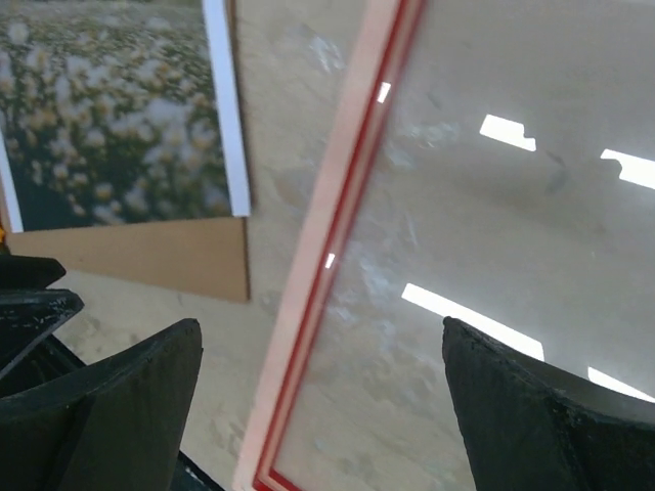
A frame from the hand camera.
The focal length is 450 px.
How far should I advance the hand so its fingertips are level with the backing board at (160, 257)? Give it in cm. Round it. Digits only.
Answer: 15
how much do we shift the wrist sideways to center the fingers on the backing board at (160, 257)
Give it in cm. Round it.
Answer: 12 to the left
